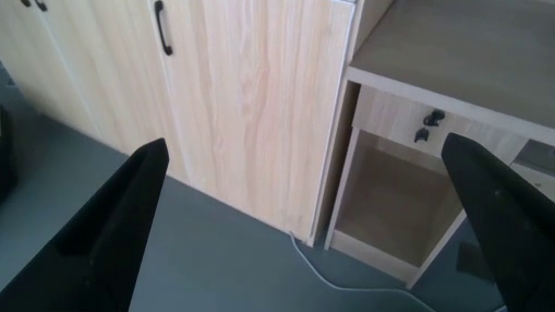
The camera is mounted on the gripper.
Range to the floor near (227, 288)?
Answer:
104.8 centimeters
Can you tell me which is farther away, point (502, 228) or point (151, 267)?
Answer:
point (151, 267)
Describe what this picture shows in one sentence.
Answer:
Two dark gripper fingers frame a view of light wooden cabinets and a desk-like unit with a drawer and an open compartment, with a pale cable lying on the grey floor.
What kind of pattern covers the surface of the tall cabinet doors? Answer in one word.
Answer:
Woodgrain
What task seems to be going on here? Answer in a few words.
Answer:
Possibly approaching furniture; unclear
